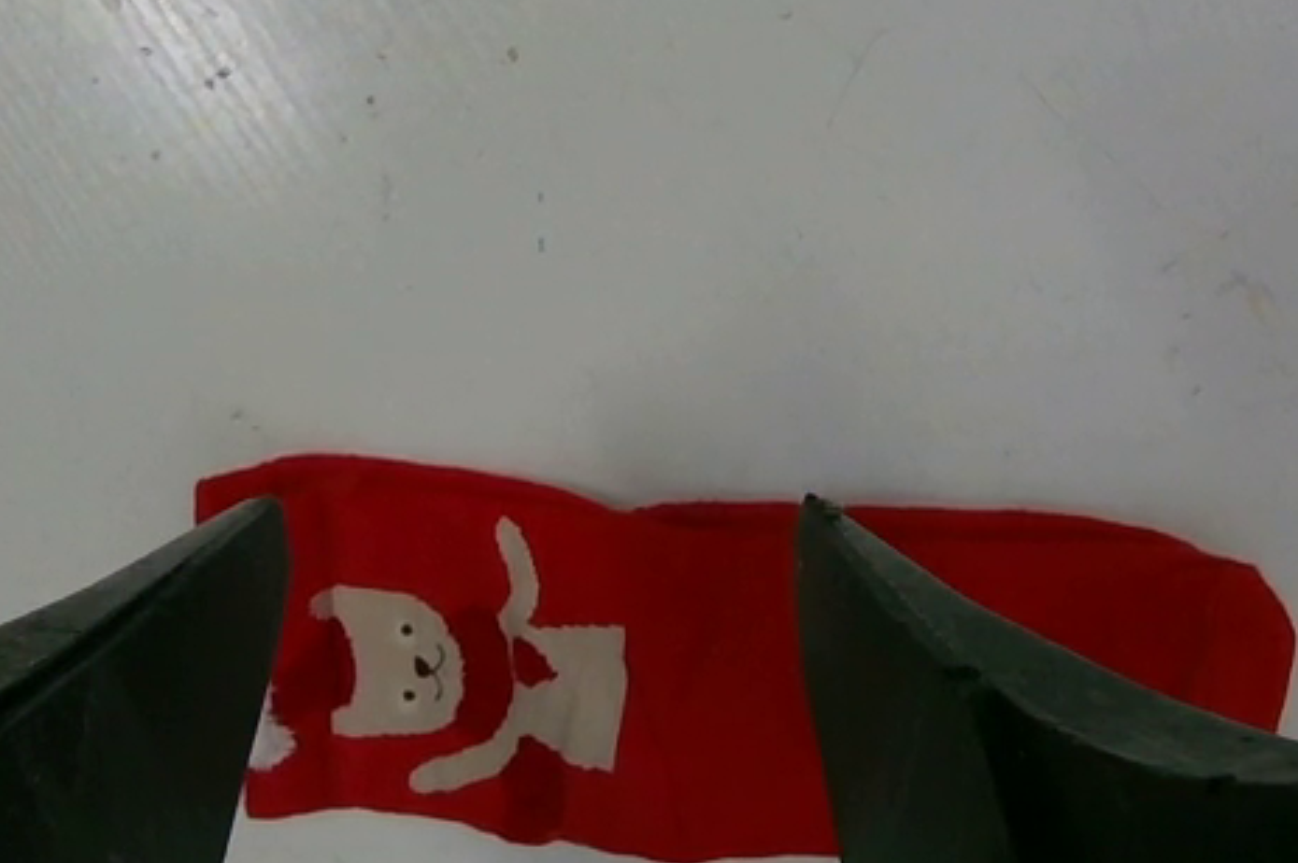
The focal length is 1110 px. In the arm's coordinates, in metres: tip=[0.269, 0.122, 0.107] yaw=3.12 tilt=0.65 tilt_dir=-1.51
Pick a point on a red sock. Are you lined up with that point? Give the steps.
Red sock: pixel (525, 662)
Spot straight below the gripper: (583, 374)
Offset right in the image ≈ -0.012 m
Offset up in the image ≈ -0.062 m
Image right, in the arm's axes = (cos(yaw), sin(yaw)) = (cos(3.12), sin(3.12)) = (-1.000, 0.022)
Image up, in the arm's axes = (-sin(yaw), cos(yaw)) = (-0.022, -1.000)
Move = offset right × image right + offset up × image up = -0.012 × (-1.000, 0.022) + (-0.062) × (-0.022, -1.000) = (0.013, 0.062) m
Target = tip + move = (0.269, 0.122) + (0.013, 0.062) = (0.282, 0.184) m
Distance to move = √(0.013² + 0.062²) = 0.063 m
Lined up (within 0.02 m)? 0.063 ≥ 0.02, so no
